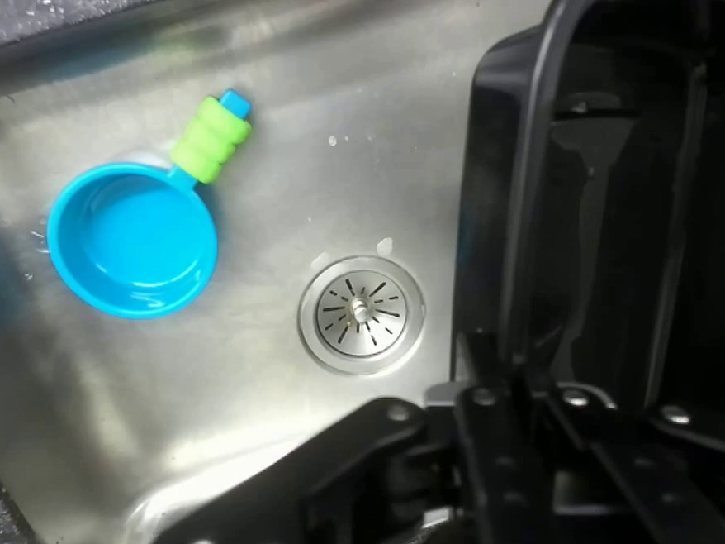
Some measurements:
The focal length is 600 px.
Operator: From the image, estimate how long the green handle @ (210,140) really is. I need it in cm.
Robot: ~5.1 cm
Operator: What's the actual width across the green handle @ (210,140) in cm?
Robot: ~3.4 cm
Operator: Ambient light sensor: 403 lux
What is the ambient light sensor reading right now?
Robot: 403 lux
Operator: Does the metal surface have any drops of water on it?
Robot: Yes, a few drops.
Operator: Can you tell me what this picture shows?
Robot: A blue cup-like scoop with a green grip lies in a stainless steel sink beside a black plastic container, with a black gripper at the bottom edge.
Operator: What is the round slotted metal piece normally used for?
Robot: It lets water drain away while catching bits of debris.
